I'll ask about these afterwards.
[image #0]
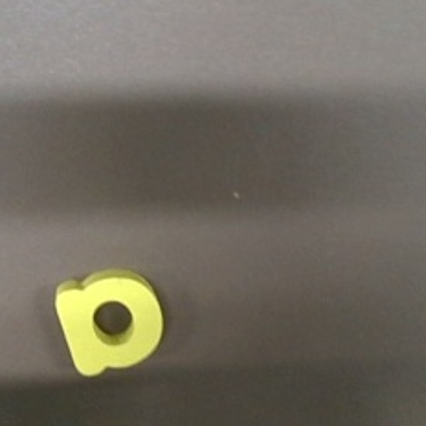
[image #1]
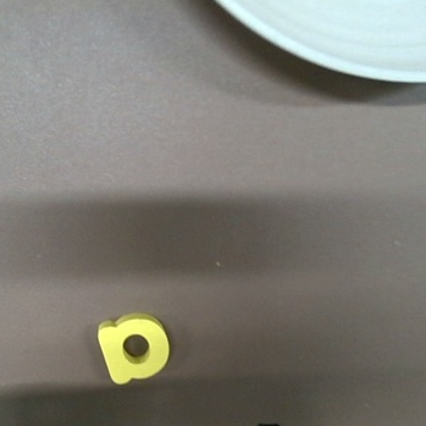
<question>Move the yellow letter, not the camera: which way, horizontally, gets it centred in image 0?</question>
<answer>Right</answer>
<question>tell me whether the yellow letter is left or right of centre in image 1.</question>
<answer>Left</answer>
